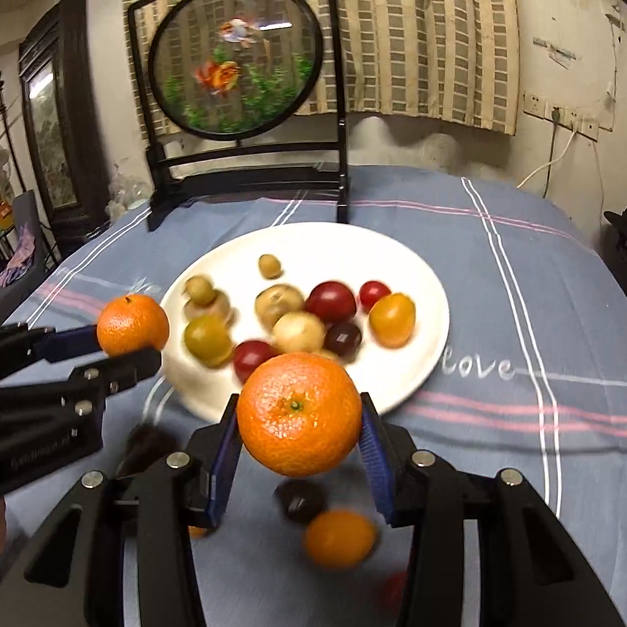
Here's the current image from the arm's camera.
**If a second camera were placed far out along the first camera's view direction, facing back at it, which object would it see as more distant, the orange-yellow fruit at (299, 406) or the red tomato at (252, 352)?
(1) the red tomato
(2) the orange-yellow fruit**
2

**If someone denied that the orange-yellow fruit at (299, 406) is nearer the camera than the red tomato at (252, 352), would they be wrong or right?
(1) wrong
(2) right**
1

